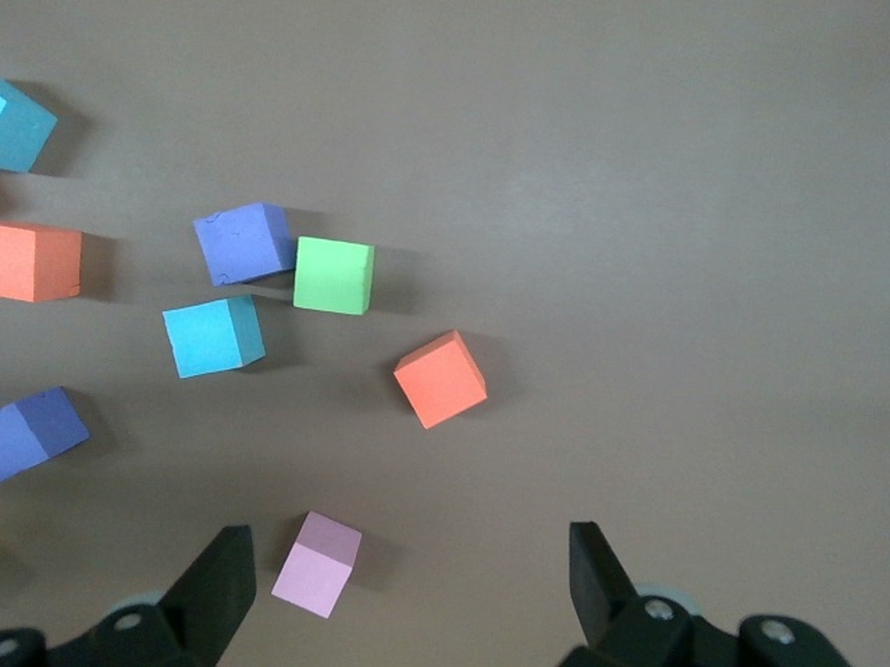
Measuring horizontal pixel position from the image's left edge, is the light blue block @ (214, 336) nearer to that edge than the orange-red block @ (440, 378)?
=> yes
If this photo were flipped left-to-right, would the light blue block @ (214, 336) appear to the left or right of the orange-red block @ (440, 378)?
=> right
